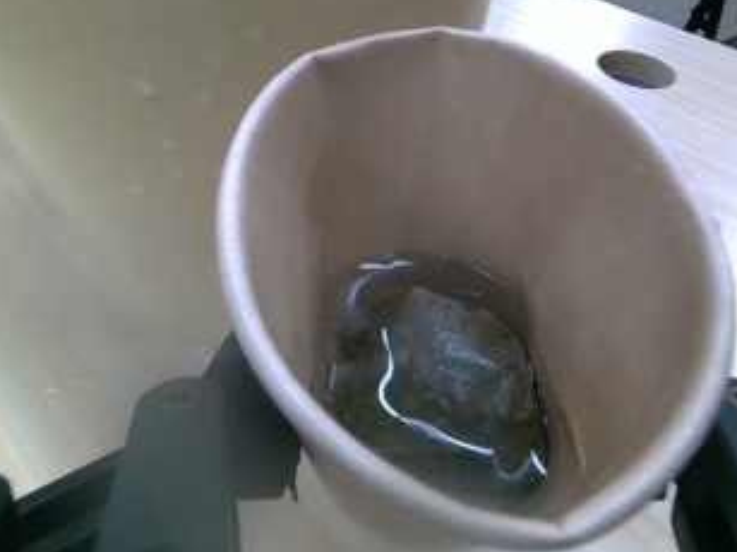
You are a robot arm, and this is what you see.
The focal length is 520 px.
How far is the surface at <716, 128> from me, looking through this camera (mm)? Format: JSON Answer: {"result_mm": 289}
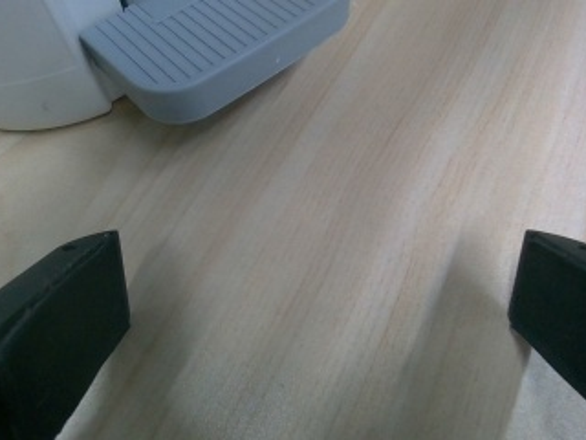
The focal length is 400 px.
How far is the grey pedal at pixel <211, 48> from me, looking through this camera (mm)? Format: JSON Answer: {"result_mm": 93}
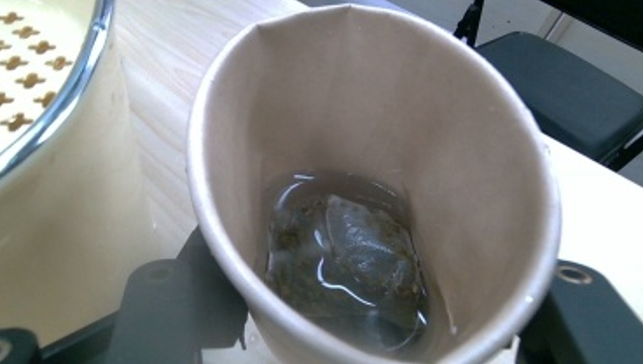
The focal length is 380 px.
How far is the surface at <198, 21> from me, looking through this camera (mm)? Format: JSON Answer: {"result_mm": 350}
